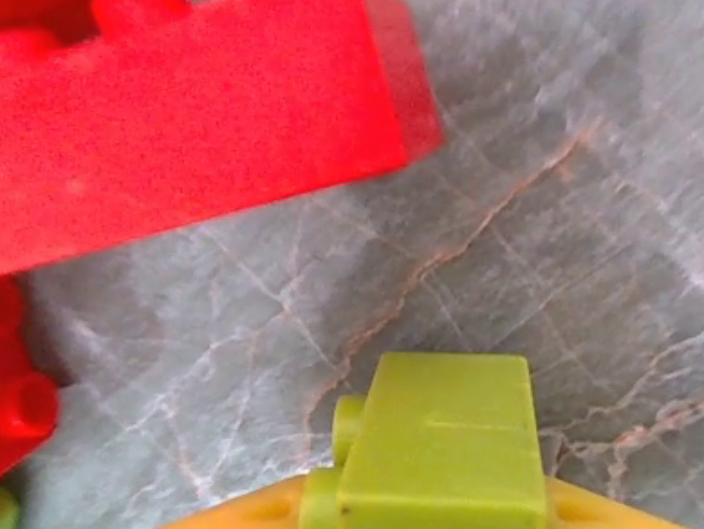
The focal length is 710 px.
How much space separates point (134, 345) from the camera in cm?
11.3

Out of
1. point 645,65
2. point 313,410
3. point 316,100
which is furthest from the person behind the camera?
point 313,410

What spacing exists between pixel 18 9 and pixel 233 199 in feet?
0.126

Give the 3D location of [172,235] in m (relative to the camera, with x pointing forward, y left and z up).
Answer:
(0.107, 0.026, 0.004)

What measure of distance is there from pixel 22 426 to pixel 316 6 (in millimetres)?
78

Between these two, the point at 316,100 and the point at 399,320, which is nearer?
the point at 316,100

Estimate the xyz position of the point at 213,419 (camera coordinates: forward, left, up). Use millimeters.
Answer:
(113, 21, -24)

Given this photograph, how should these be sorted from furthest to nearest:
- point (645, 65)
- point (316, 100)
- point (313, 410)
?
1. point (313, 410)
2. point (645, 65)
3. point (316, 100)

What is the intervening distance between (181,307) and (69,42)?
4.0 cm

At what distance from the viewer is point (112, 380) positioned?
116 mm

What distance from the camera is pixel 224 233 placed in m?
0.105

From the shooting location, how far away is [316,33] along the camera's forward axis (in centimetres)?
6.4

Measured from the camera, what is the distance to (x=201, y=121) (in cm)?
6.8

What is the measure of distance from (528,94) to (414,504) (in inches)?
2.13

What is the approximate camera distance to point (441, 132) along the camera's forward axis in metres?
0.092

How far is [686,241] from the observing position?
0.089 m

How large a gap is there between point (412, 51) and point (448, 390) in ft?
0.133

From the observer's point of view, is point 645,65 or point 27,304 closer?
point 645,65

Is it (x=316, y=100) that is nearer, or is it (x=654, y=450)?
(x=316, y=100)

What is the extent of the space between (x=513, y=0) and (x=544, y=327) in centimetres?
4.4

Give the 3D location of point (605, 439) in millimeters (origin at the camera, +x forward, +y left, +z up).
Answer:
(99, -36, -25)

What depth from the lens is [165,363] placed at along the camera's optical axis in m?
0.113

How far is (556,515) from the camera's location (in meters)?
0.078
